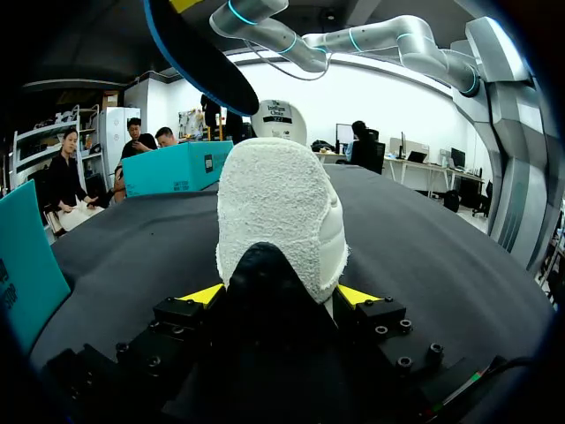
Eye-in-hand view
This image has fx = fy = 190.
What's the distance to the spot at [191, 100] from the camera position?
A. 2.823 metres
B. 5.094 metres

A. 2.823 metres

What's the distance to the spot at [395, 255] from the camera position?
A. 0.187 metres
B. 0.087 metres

A. 0.187 metres

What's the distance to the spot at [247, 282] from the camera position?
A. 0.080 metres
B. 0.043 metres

A. 0.080 metres

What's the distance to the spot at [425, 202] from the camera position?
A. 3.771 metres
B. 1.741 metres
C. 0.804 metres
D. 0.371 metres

D. 0.371 metres

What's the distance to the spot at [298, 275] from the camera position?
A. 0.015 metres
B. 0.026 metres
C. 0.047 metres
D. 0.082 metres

D. 0.082 metres

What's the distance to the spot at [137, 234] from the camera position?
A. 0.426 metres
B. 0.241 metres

B. 0.241 metres

